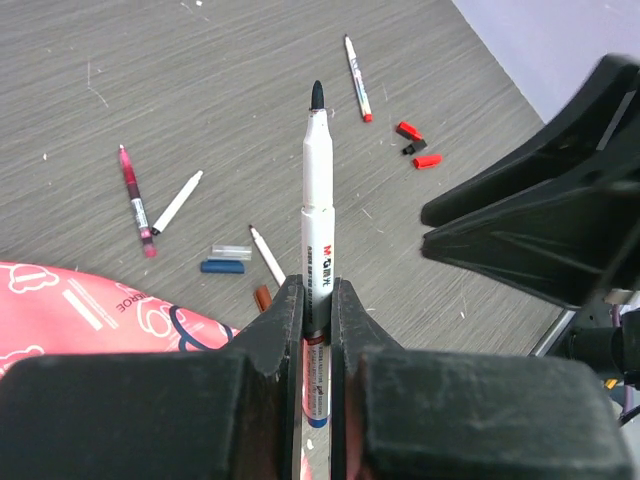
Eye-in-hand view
The spot at (536, 136) is at a depth of twenty centimetres.
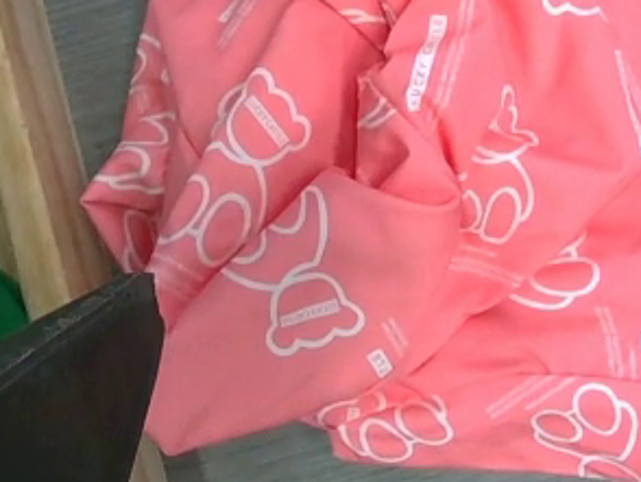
The spot at (49, 302) is at a depth of thirty-two centimetres.
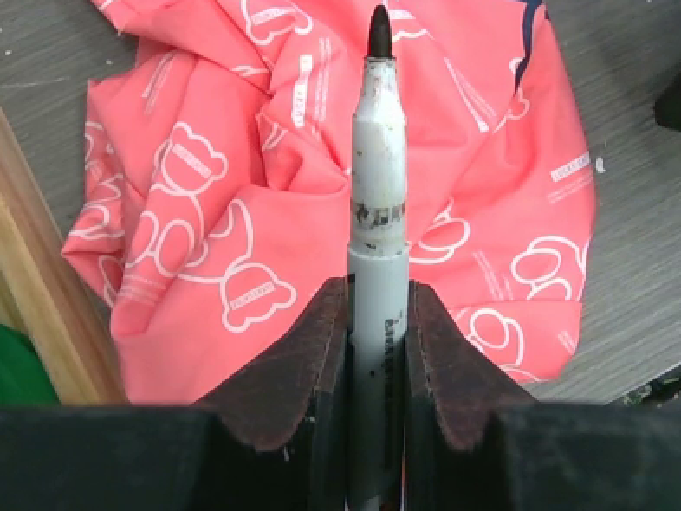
The spot at (78, 401) is at a depth of thirty-two centimetres.
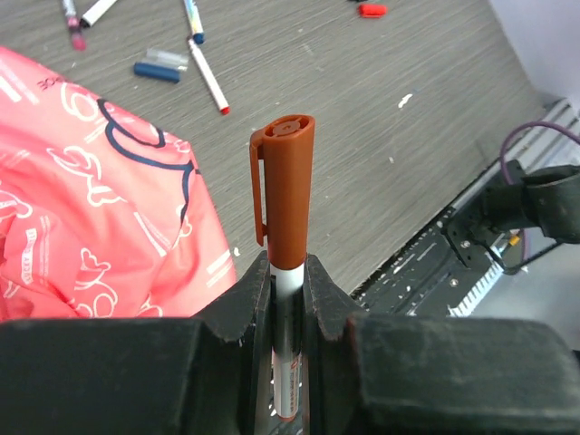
The spot at (33, 205) is at a depth of twenty-three centimetres.
